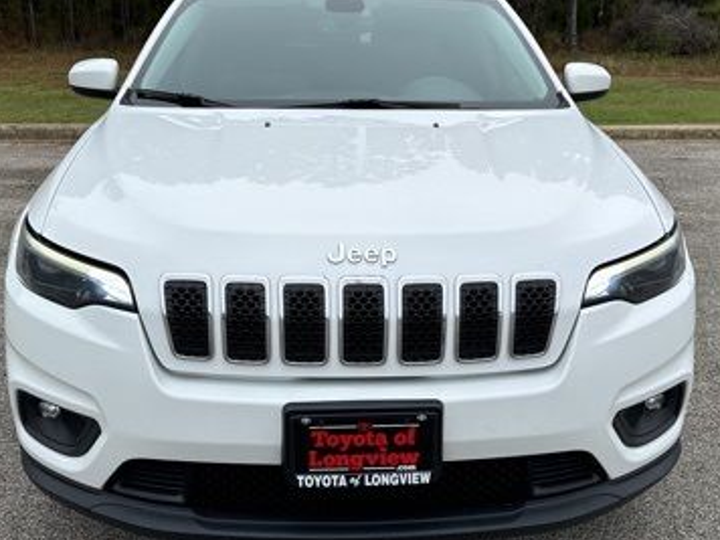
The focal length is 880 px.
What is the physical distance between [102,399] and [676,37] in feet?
74.2

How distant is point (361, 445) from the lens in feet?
6.79

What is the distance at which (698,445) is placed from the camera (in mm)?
3260

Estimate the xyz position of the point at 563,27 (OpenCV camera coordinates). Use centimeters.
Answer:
(760, -907, 3224)

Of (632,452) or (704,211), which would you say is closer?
(632,452)

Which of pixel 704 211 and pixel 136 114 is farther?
pixel 704 211

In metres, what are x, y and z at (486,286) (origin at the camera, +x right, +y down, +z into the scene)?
(0.30, 0.04, 2.11)

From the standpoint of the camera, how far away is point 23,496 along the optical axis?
2930 millimetres

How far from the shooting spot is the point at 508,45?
3.68 metres

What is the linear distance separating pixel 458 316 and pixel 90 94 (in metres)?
2.30

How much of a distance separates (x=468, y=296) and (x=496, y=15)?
215cm

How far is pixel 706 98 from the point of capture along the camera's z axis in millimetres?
13043

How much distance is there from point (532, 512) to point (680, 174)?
21.7 feet

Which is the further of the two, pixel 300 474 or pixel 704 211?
pixel 704 211

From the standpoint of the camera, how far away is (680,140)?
10006mm

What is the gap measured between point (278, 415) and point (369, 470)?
25 cm

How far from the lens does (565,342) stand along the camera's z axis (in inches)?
85.4

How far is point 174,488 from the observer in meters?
2.17

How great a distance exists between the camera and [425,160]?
2.58m

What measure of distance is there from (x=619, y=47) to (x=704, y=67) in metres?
4.31

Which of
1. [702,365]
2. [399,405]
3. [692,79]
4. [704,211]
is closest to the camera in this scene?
[399,405]

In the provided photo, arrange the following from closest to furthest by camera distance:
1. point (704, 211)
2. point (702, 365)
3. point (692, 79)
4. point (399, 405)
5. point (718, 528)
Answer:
point (399, 405), point (718, 528), point (702, 365), point (704, 211), point (692, 79)

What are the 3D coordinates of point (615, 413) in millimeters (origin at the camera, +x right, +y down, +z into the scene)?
(639, 355, 2235)
